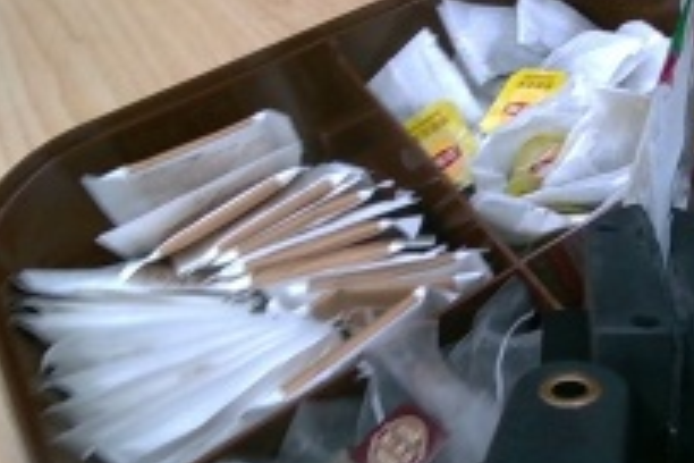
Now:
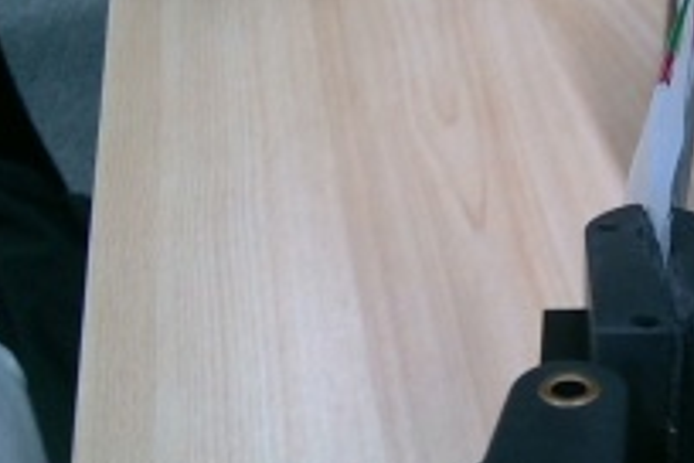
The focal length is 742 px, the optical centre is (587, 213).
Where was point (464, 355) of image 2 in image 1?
out of view
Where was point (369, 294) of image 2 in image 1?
out of view
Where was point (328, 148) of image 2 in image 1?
out of view
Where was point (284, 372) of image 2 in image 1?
out of view
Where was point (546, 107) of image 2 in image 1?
out of view
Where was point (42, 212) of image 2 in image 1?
out of view
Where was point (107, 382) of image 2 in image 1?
out of view
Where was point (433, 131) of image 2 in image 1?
out of view
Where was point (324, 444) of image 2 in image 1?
out of view
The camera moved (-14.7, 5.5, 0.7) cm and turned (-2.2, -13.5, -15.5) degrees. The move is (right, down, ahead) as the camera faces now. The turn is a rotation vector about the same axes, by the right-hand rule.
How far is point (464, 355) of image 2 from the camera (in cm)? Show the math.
Match in image 1: out of view, so can't triangulate
Estimated depth ≈ 21.9 cm
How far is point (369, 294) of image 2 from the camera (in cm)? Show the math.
Match in image 1: out of view, so can't triangulate
Estimated depth ≈ 23.2 cm
